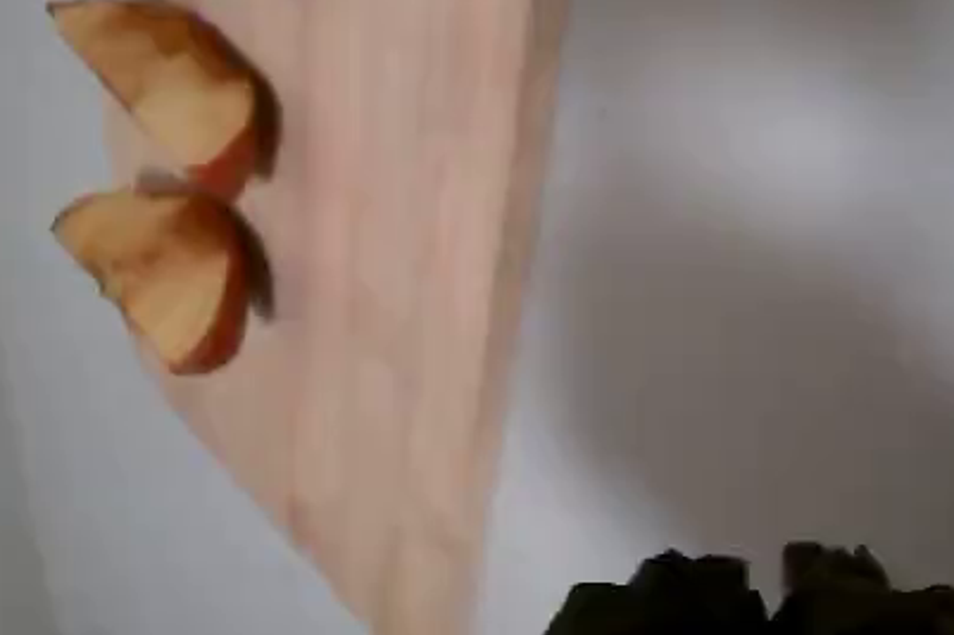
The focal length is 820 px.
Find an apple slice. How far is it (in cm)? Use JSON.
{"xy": [165, 255], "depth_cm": 14.4}
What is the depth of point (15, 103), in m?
0.25
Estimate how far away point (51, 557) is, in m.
0.40
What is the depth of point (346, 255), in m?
0.14
